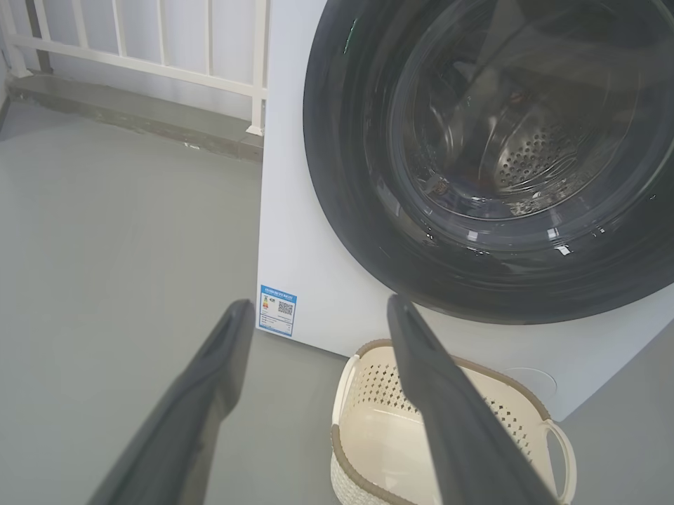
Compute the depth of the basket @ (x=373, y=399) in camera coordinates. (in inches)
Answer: Approximately 22.2 in.
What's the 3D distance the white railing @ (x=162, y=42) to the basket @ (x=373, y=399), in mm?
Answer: Approximately 1246 mm.
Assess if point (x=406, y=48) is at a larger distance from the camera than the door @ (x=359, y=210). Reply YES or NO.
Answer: NO.
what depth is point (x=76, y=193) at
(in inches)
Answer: Approximately 36.1 in.
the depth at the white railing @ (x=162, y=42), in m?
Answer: Approximately 1.081 m.
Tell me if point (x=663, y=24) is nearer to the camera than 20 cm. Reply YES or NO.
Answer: NO.
